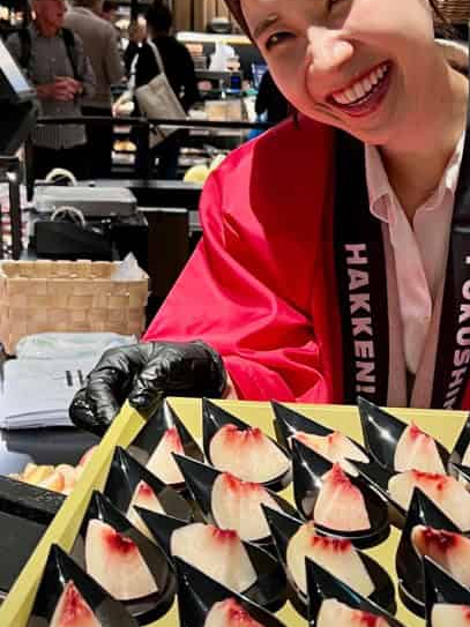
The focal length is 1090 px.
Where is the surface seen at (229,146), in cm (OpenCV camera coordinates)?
(-5, -171, 1146)

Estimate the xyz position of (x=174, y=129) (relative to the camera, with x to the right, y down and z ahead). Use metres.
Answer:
(-0.51, -1.57, 9.68)

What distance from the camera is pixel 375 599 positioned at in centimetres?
81

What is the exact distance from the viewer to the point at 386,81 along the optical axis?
1.63m

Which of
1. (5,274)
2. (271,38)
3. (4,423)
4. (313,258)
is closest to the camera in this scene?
(271,38)

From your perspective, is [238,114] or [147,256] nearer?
[147,256]

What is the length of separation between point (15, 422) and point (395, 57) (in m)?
1.38

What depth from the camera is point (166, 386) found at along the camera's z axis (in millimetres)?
1360

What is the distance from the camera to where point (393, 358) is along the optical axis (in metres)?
1.99

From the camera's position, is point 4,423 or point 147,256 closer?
point 4,423

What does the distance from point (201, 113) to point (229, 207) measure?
1054cm

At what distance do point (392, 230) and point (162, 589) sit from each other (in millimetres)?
1226

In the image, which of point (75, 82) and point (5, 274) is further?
point (75, 82)

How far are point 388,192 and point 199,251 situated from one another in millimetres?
347

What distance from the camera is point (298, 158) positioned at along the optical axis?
1.94 m

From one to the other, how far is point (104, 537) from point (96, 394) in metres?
0.44

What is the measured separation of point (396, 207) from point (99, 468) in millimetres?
1071

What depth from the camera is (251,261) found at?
1899 millimetres

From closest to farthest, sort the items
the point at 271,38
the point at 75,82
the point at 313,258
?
the point at 271,38 → the point at 313,258 → the point at 75,82

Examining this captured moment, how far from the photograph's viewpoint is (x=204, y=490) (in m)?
0.94

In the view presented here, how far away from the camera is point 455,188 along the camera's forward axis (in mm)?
1876

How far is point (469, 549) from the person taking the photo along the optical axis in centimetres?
84

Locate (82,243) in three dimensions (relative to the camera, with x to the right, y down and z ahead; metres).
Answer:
(-0.54, -0.24, 3.98)
